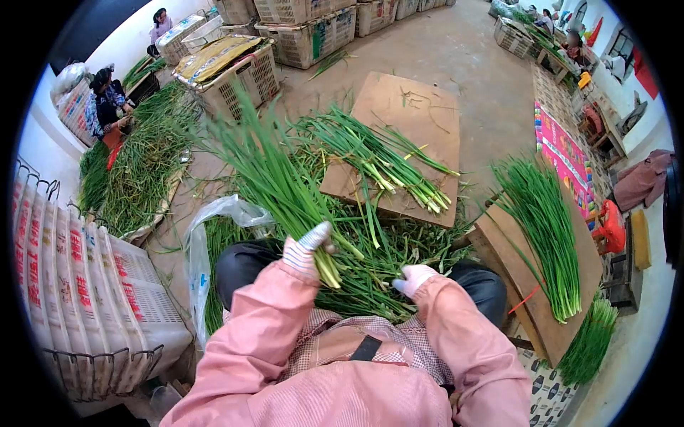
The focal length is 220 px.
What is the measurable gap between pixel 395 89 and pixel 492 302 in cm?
69.7

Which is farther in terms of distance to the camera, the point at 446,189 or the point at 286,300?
the point at 446,189

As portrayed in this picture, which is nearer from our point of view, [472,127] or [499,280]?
[499,280]

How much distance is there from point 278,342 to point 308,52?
144.6 centimetres

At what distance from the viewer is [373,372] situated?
0.241 meters

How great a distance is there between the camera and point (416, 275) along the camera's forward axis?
406 millimetres

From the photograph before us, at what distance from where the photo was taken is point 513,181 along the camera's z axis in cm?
47.9

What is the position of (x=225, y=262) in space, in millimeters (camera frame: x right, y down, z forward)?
(-237, 94, 373)

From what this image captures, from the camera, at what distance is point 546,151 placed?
3.321ft

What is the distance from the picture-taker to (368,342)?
343 mm

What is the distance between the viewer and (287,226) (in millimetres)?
329

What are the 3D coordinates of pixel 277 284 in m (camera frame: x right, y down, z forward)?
(-0.105, 0.102, 0.301)

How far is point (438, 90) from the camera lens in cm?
67.6

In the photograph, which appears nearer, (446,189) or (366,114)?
(446,189)

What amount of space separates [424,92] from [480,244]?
0.540m

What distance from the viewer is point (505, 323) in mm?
713

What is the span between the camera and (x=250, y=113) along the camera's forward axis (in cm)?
100.9

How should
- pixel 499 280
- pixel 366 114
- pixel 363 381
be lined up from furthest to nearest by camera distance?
pixel 366 114 → pixel 499 280 → pixel 363 381

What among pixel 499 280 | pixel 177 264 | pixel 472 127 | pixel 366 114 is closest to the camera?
pixel 499 280

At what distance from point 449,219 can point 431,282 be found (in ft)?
0.654

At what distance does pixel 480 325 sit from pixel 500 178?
1.288 feet

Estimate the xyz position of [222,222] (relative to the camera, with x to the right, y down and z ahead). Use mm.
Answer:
(-474, 28, 734)

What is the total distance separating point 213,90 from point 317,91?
59.8 cm
